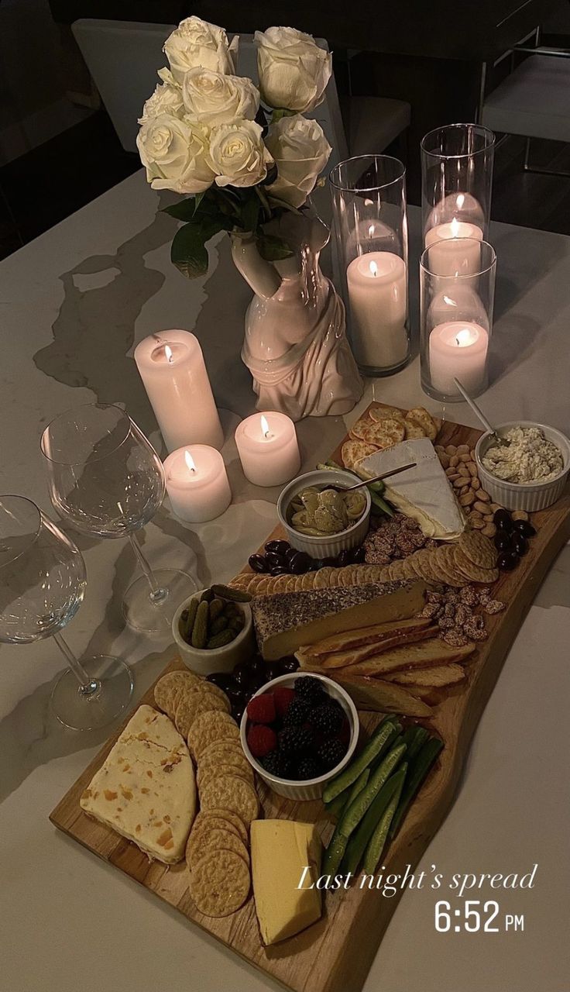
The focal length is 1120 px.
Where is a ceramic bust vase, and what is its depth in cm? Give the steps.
Location: (296, 326)
Endpoints: (279, 222), (314, 415)
Apparent size = sqrt((314 - 279)^2 + (415 - 222)^2) = 196 px
True size: about 19.6 cm
Depth = focal length * true size / apparent size = 1120 * 19.6 / 196 = 112.0 cm
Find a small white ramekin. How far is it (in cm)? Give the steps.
Location: (310, 783)
Endpoints: (285, 796), (327, 679)
Apparent size = sqrt((327 - 285)^2 + (796 - 679)^2) = 124 px
True size: about 9.4 cm
Depth = focal length * true size / apparent size = 1120 * 9.4 / 124 = 84.9 cm
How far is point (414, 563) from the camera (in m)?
0.971
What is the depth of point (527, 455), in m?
1.012
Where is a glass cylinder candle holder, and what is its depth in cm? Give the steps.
Location: (374, 258)
Endpoints: (365, 155), (382, 375)
Apparent size = sqrt((382 - 365)^2 + (375 - 155)^2) = 221 px
True size: about 22.9 cm
Depth = focal length * true size / apparent size = 1120 * 22.9 / 221 = 116.1 cm
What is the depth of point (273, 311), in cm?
108.2
